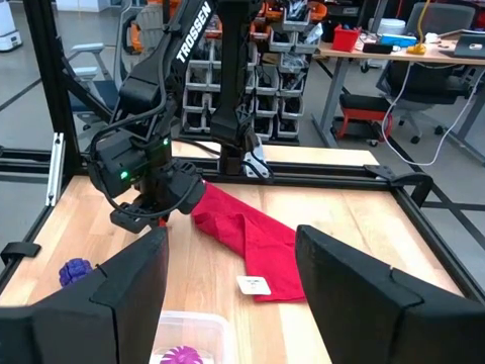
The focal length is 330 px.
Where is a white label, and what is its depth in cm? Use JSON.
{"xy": [253, 284], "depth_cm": 50.4}
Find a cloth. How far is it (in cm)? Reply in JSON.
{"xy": [253, 234], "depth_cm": 58.1}
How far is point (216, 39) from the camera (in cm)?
200.8
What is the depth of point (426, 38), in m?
2.32
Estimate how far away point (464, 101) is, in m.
2.83
